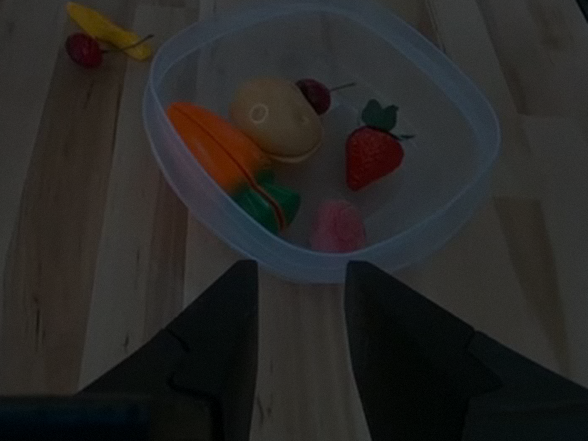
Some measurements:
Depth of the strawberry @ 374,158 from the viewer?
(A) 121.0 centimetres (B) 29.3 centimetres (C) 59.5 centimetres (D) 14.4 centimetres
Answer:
(B) 29.3 centimetres
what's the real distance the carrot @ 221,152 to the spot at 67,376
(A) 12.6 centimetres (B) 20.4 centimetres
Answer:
(A) 12.6 centimetres
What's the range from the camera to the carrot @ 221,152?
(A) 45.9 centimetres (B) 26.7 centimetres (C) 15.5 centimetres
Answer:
(B) 26.7 centimetres
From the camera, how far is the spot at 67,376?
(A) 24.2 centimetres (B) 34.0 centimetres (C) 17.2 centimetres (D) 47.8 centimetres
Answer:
(A) 24.2 centimetres
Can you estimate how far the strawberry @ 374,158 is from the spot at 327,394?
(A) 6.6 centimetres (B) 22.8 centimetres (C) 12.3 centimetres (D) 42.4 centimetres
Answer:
(C) 12.3 centimetres
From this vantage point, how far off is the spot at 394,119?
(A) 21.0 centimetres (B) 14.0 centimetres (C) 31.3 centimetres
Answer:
(C) 31.3 centimetres
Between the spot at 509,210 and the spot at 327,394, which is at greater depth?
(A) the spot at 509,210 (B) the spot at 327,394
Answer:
(A) the spot at 509,210
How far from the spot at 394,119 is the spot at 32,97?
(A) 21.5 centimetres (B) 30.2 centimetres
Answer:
(A) 21.5 centimetres
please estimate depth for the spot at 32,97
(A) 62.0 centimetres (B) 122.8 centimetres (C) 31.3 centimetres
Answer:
(C) 31.3 centimetres
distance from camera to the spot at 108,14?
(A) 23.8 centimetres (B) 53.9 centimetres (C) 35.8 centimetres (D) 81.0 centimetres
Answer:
(C) 35.8 centimetres
